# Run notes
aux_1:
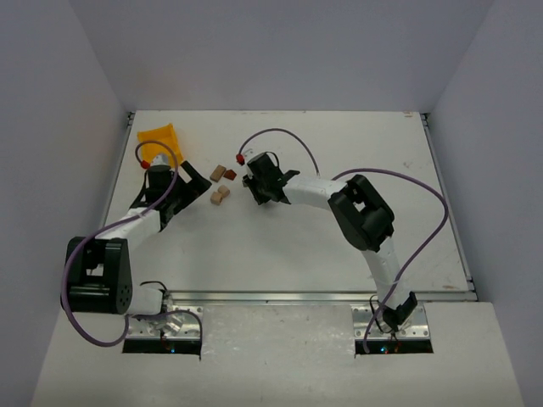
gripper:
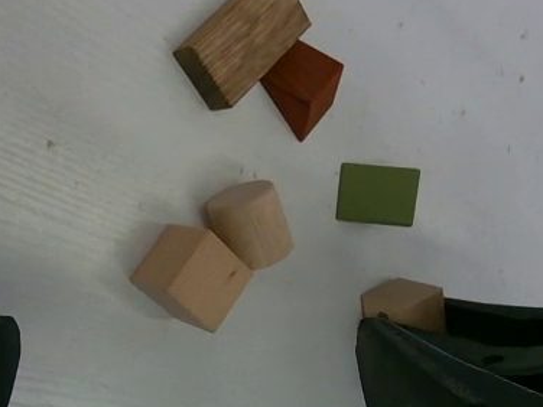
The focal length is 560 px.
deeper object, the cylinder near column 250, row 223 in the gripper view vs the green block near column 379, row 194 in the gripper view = The green block
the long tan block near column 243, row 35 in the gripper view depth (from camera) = 22.4cm
